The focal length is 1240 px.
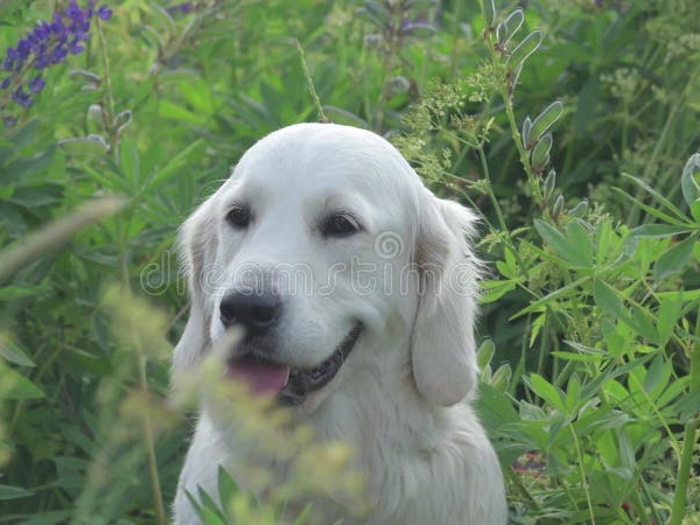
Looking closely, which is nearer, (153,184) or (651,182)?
(153,184)

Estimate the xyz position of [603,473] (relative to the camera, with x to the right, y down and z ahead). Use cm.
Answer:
(64, 53, 313)

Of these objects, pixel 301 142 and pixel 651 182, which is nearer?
pixel 301 142

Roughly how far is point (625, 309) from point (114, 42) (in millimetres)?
3073

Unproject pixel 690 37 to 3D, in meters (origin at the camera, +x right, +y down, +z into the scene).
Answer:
(1.17, -0.77, 4.29)

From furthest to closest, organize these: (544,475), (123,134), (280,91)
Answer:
(280,91), (123,134), (544,475)

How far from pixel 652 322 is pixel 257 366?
0.97 metres

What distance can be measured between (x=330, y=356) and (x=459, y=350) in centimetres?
36

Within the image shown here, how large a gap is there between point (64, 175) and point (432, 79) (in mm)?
1397

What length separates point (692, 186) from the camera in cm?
289

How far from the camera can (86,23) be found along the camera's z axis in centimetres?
387

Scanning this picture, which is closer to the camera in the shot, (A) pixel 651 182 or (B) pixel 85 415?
(B) pixel 85 415

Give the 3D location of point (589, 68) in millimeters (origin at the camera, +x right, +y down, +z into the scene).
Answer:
(1012, -820, 5264)

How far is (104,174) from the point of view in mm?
3951

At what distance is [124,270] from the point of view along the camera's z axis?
3717mm

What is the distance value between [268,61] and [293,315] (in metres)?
3.08

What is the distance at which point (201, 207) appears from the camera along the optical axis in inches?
139

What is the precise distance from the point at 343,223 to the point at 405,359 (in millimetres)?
435

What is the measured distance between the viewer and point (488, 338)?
3726 millimetres

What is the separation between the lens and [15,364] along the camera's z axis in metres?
4.00

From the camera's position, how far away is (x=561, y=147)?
5394mm

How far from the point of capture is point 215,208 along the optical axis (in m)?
3.34

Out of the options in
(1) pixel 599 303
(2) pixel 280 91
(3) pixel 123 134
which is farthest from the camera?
(2) pixel 280 91
